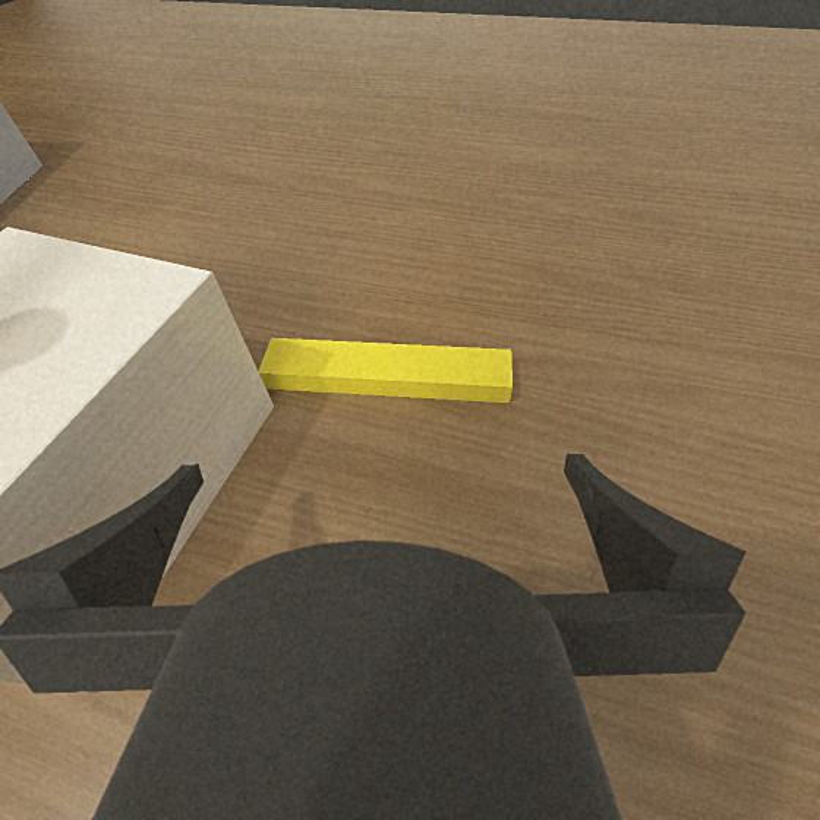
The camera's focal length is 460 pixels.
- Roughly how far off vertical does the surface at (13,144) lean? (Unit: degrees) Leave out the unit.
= 0
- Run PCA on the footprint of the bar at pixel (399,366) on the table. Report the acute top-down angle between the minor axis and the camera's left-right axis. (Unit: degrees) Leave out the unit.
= 82
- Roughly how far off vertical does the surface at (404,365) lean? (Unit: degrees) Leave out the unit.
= 90
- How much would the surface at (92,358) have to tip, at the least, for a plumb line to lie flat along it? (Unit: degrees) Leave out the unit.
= 90
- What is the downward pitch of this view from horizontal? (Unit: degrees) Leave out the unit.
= 54
